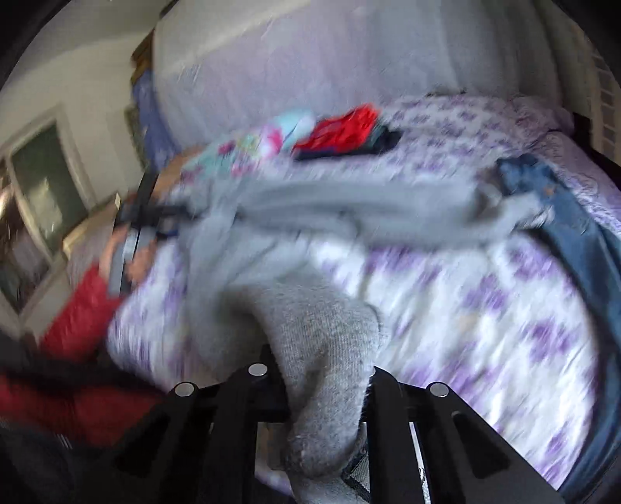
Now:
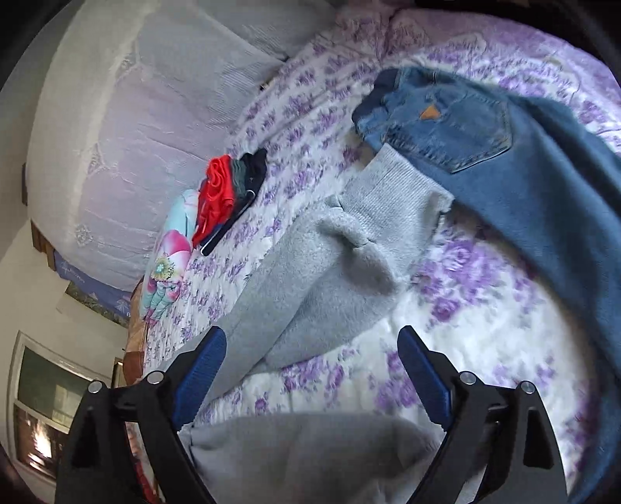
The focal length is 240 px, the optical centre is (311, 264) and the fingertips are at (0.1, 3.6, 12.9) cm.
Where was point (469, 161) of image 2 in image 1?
[559, 223]
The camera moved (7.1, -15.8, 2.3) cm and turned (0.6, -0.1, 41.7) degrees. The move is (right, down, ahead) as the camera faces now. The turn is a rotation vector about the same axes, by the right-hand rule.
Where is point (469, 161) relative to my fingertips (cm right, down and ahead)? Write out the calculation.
Same point in image 1: (559, 223)
Lens distortion: too large to triangulate
Depth ~ 14.6 cm
Right of the camera ~ 12.5 cm
Down from the camera ~ -8.1 cm
From the fingertips = (right, down, depth) - fingertips = (12.5, -8.1, 14.6) - (0.1, 3.6, 12.9) = (12.4, -11.7, 1.7) cm
Is that point where the fingertips would close? no
